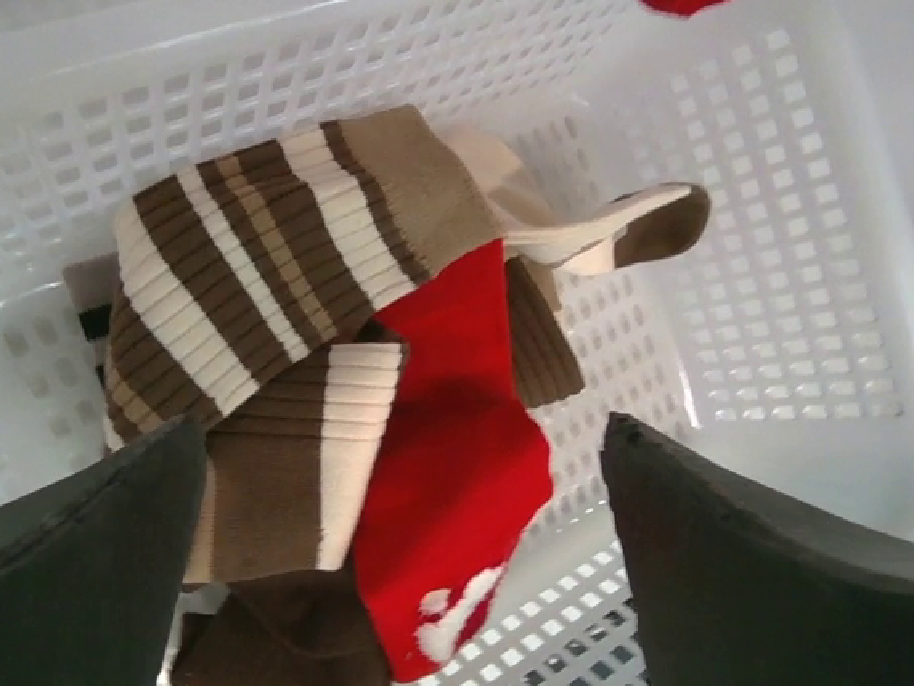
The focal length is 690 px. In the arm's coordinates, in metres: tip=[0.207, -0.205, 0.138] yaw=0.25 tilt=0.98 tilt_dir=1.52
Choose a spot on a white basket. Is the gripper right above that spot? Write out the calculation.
White basket: pixel (836, 280)
Going straight down, the gripper lands at: (303, 410)
Offset right in the picture ≈ 0.212 m
Offset up in the picture ≈ 0.049 m
Picture right, in the arm's axes = (cos(yaw), sin(yaw)) = (cos(0.25), sin(0.25)) = (0.969, 0.247)
Picture up, in the arm's axes = (-sin(yaw), cos(yaw)) = (-0.247, 0.969)
Move = offset right * picture right + offset up * picture up = 0.212 * (0.969, 0.247) + 0.049 * (-0.247, 0.969) = (0.193, 0.100) m
New position = tip + move = (0.207, -0.205) + (0.193, 0.100) = (0.400, -0.105) m
Distance to move = sqrt(0.193^2 + 0.100^2) = 0.217 m
Lined up (within 0.02 m)? 0.217 >= 0.02, so no
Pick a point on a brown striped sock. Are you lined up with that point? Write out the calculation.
Brown striped sock: pixel (257, 265)
Going straight down, the gripper lands at: (303, 410)
Offset right in the picture ≈ -0.016 m
Offset up in the picture ≈ 0.045 m
Picture right, in the arm's axes = (cos(yaw), sin(yaw)) = (cos(0.25), sin(0.25)) = (0.969, 0.247)
Picture up, in the arm's axes = (-sin(yaw), cos(yaw)) = (-0.247, 0.969)
Move = offset right * picture right + offset up * picture up = -0.016 * (0.969, 0.247) + 0.045 * (-0.247, 0.969) = (-0.027, 0.040) m
New position = tip + move = (0.207, -0.205) + (-0.027, 0.040) = (0.180, -0.165) m
Distance to move = sqrt((-0.027)^2 + 0.040^2) = 0.048 m
Lined up (within 0.02 m)? 0.048 >= 0.02, so no
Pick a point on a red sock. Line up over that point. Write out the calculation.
Red sock: pixel (455, 442)
Going straight down, the gripper lands at: (303, 410)
Offset right in the picture ≈ 0.053 m
Offset up in the picture ≈ -0.011 m
Picture right, in the arm's axes = (cos(yaw), sin(yaw)) = (cos(0.25), sin(0.25)) = (0.969, 0.247)
Picture up, in the arm's axes = (-sin(yaw), cos(yaw)) = (-0.247, 0.969)
Move = offset right * picture right + offset up * picture up = 0.053 * (0.969, 0.247) + (-0.011) * (-0.247, 0.969) = (0.054, 0.002) m
New position = tip + move = (0.207, -0.205) + (0.054, 0.002) = (0.261, -0.203) m
Distance to move = sqrt(0.054^2 + 0.002^2) = 0.054 m
Lined up to begin with (within 0.02 m)? 0.054 >= 0.02, so no
